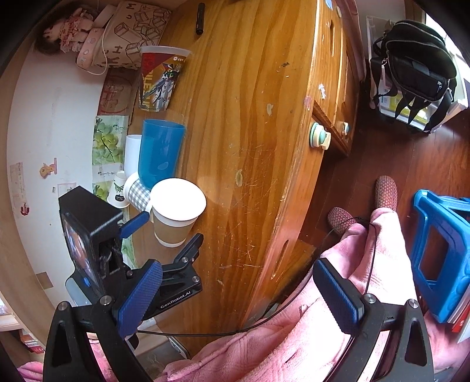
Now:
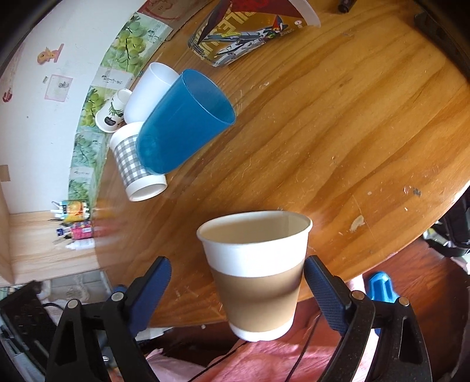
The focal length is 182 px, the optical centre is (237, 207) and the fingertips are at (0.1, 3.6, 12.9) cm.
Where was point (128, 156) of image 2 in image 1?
[137, 192]
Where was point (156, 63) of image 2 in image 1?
[129, 136]
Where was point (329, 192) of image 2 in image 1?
[245, 112]
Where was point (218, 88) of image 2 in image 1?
[171, 122]
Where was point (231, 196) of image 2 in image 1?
[206, 166]
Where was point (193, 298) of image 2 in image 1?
[230, 270]
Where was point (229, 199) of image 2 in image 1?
[207, 168]
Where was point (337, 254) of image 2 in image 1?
[275, 132]
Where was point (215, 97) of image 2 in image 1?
[170, 126]
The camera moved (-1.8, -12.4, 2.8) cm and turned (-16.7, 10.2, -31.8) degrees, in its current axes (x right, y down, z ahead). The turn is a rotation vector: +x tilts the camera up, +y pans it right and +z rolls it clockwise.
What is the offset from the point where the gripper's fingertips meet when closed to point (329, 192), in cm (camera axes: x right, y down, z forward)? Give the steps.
Same point in image 1: (245, 112)
Lens distortion: too large to triangulate
Estimated depth ≈ 11.7 cm
Right of the camera ≈ 6.5 cm
Down from the camera ≈ -1.1 cm
Offset = (right, down, depth) - fingertips = (6.5, -1.1, 11.7) - (0.1, 3.6, 12.9) = (6.4, -4.7, -1.2) cm
Is that point where the fingertips would close? no
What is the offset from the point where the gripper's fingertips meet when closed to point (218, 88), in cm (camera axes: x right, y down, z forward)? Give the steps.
Same point in image 1: (171, 122)
Lens distortion: too large to triangulate
Estimated depth ≈ 15.3 cm
Right of the camera ≈ -1.9 cm
Down from the camera ≈ -11.9 cm
Offset = (right, down, depth) - fingertips = (-1.9, -11.9, 15.3) - (0.1, 3.6, 12.9) = (-2.0, -15.5, 2.4) cm
Is that point where the fingertips would close? no
